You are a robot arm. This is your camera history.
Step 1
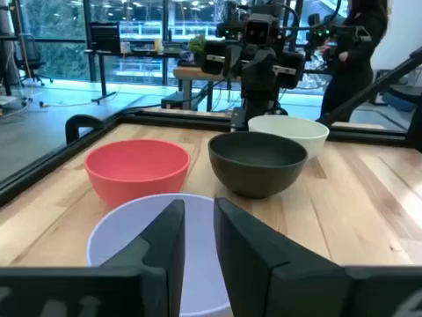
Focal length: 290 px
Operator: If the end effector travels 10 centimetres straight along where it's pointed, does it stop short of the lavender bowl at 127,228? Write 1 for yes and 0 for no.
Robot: 1
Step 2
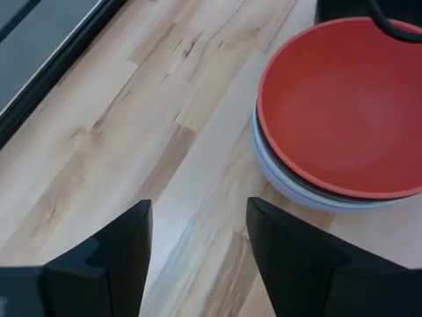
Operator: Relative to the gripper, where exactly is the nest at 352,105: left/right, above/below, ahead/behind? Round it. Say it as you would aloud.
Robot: sixteen centimetres to the right / one centimetre up / seventeen centimetres forward
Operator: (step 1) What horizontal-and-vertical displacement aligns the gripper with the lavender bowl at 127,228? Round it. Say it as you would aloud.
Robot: five centimetres to the left / ten centimetres down
